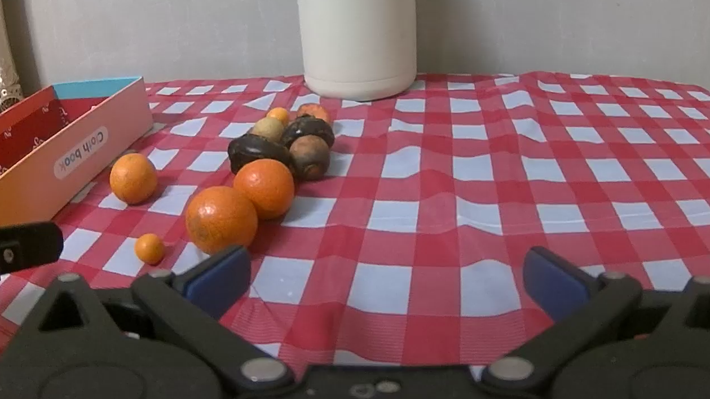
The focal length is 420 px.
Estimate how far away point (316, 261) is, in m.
0.230
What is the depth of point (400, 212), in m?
0.269
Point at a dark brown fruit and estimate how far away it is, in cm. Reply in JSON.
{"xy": [310, 152], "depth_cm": 29.8}
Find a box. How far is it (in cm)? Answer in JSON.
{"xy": [38, 132], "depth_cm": 37.9}
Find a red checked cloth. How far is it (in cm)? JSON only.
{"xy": [395, 259], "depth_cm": 23.1}
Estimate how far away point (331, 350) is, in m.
0.173
